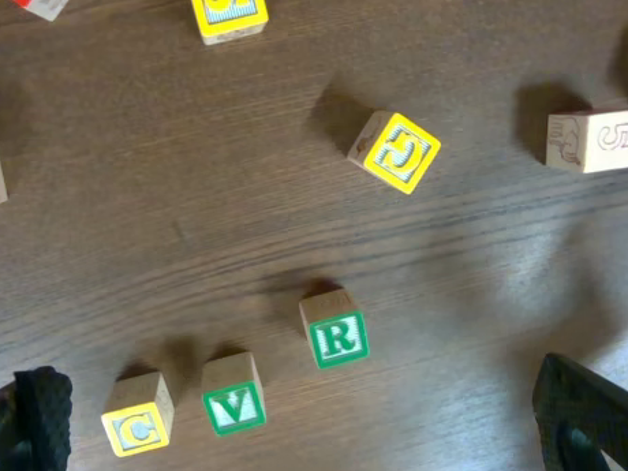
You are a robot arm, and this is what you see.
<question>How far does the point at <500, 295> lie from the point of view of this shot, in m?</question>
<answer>0.293 metres from the camera.</answer>
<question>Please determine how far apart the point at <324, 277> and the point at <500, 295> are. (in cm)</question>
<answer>Around 11.8 centimetres, point to point.</answer>
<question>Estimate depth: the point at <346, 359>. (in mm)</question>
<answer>It's roughly 250 millimetres from the lens.</answer>
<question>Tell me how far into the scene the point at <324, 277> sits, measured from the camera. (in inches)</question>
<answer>Around 10.5 inches.</answer>
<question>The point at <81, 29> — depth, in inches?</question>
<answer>8.3 inches, roughly.</answer>
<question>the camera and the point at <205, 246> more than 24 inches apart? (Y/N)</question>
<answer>N</answer>
